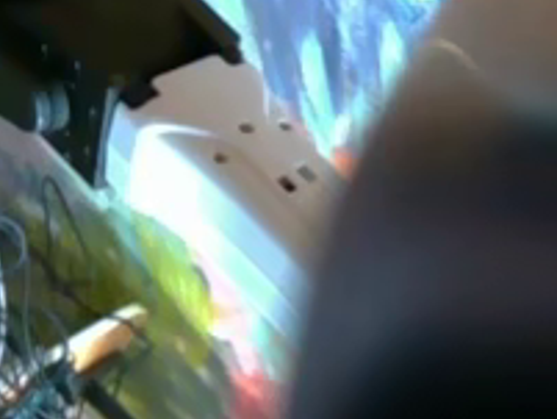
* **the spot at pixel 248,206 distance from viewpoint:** 0.36 meters
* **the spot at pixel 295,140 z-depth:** 0.38 meters
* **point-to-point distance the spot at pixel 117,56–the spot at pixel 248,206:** 0.08 meters
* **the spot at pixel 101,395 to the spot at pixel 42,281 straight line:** 0.22 meters
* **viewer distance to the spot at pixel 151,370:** 1.58 meters
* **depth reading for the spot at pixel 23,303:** 1.64 meters
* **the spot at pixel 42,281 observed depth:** 1.69 meters
